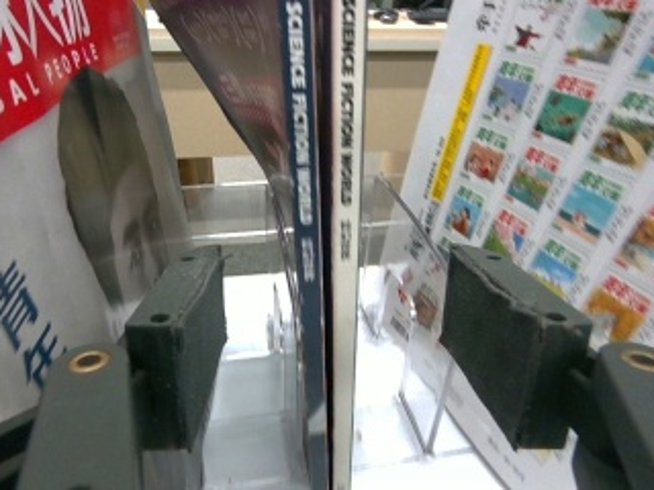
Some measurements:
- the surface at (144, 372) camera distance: 6.8 cm.
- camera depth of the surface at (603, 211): 20.3 cm.
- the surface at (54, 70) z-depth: 13.3 cm.
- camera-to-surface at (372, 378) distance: 31.9 cm.
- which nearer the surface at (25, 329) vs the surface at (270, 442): The surface at (25, 329).
